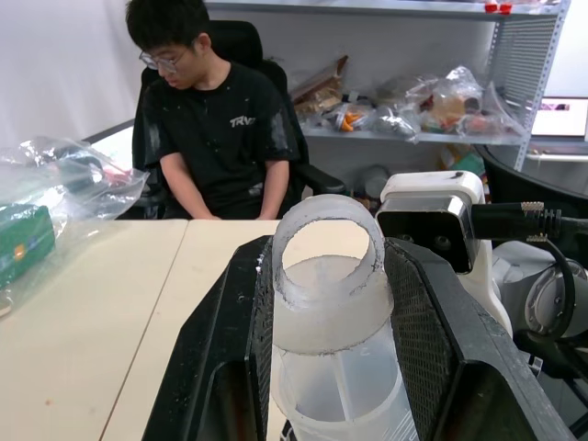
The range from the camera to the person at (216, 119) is 101.2 centimeters.
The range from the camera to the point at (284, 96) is 116.2 centimeters.
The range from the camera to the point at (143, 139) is 110.3 centimeters.
